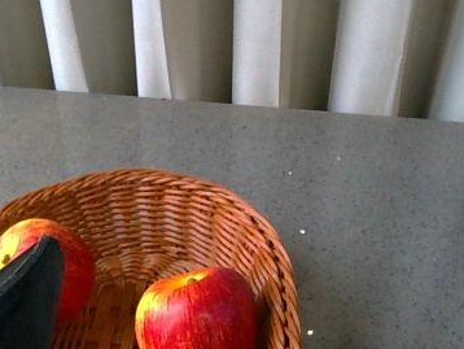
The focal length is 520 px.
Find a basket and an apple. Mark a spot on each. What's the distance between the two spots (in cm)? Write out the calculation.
Basket: pixel (150, 223), depth: about 43.3 cm
Apple: pixel (197, 319), depth: about 28.3 cm
Offset in the image plane: about 5.5 cm
Depth offset = 43.3 - 28.3 = 15.0 cm
Straight-line distance = sqrt(offset in the image plane^2 + depth offset^2) = sqrt(5.5^2 + 15.0^2) = 16.0 cm
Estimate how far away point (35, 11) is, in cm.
70.5
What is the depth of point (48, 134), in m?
0.628
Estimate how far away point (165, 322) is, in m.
0.285
